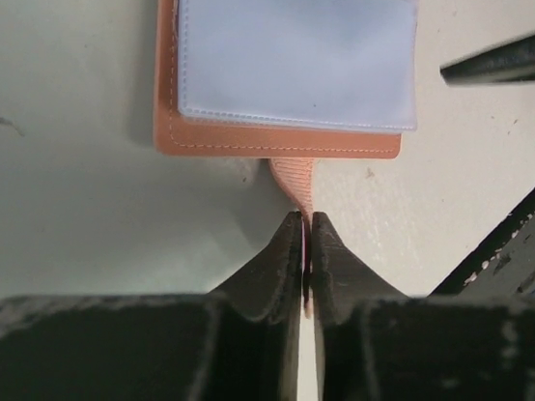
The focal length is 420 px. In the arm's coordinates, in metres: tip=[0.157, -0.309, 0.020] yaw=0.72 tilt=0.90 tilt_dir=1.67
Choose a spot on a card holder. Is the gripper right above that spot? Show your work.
Card holder: at (184, 139)
Going straight down, the gripper lands at: (287, 211)
Error right in the picture ≈ -0.043 m
Error up in the picture ≈ 0.033 m
Picture right, in the arm's axes = (cos(yaw), sin(yaw)) = (cos(0.72), sin(0.72)) = (0.752, 0.659)
Picture up, in the arm's axes = (-sin(yaw), cos(yaw)) = (-0.659, 0.752)
Move = error right · picture right + error up · picture up = -0.043 · (0.752, 0.659) + 0.033 · (-0.659, 0.752) = (-0.054, -0.004) m
Goal = tip + move = (0.157, -0.309) + (-0.054, -0.004) = (0.103, -0.313) m
Length of the move = √((-0.054)² + (-0.004)²) = 0.054 m
Lined up (within 0.02 m)? 0.054 ≥ 0.02, so no
